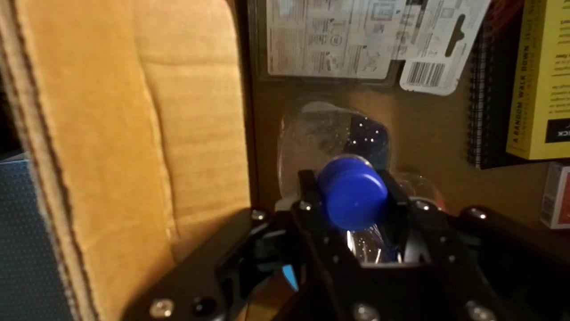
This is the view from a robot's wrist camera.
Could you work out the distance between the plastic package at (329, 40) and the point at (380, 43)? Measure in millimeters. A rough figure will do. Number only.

42

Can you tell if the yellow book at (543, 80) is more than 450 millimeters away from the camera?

No.

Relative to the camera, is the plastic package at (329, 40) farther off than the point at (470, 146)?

No.

